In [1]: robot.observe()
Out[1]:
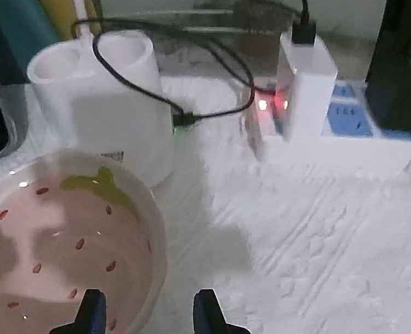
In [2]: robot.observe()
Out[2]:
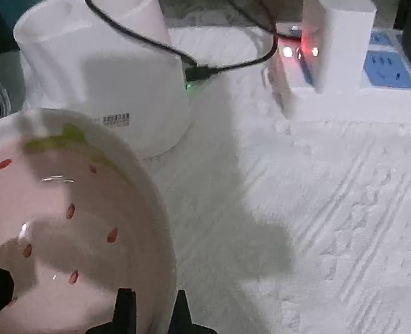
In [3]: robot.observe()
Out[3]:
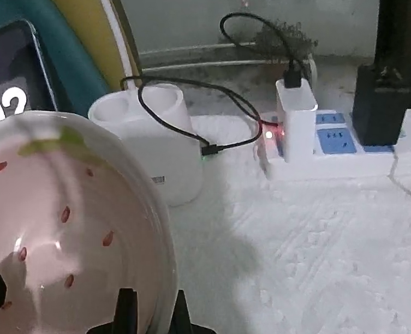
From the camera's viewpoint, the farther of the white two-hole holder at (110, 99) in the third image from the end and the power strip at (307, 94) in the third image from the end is the white two-hole holder.
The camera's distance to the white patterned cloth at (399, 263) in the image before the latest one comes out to six inches.
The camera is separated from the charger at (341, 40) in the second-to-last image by six inches.
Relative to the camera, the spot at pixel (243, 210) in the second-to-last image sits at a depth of seven inches.
